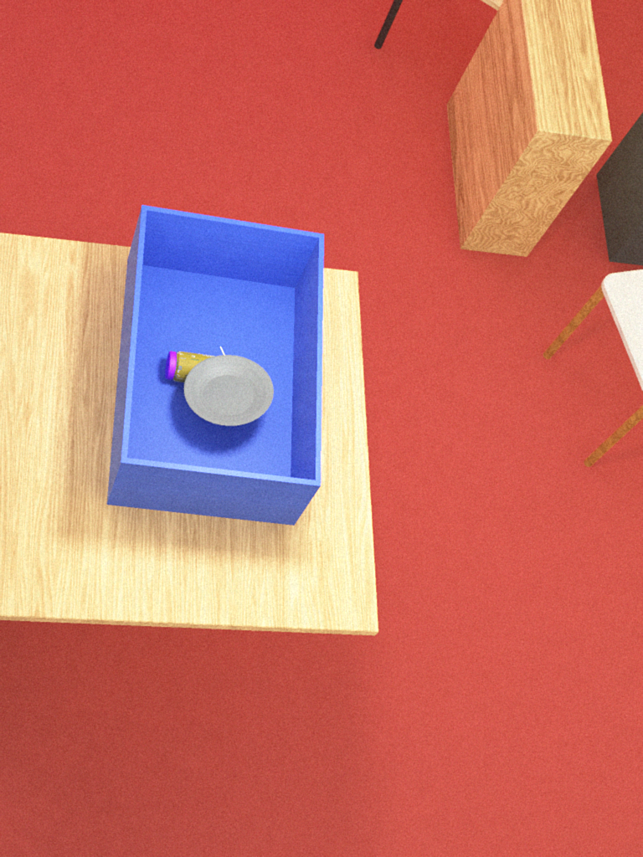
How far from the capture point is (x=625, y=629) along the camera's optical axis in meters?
4.138

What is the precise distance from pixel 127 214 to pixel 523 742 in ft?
6.412

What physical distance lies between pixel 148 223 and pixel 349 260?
149.2 centimetres

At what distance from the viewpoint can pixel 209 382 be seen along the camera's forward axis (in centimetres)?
301.2

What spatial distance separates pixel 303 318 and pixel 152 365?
1.143ft

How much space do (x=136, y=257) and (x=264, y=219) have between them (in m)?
1.524

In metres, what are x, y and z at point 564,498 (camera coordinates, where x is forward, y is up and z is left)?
(4.275, -0.213, -0.740)

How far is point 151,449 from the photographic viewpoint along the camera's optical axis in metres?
2.983

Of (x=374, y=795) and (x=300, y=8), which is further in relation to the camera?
(x=300, y=8)

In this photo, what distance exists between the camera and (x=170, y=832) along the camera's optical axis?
355.1 cm

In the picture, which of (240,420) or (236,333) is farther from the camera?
(236,333)

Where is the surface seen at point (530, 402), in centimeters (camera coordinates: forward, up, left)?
(438.9, 8.0, -65.3)

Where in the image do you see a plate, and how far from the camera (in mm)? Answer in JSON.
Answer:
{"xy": [228, 390], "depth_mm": 3005}

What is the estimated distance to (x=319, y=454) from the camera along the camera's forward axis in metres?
2.837

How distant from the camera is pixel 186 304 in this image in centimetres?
315.6

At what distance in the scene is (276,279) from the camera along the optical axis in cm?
322.0

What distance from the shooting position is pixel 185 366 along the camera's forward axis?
3.016 meters

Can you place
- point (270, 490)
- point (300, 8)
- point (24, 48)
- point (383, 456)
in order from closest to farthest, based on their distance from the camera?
point (270, 490) < point (383, 456) < point (24, 48) < point (300, 8)
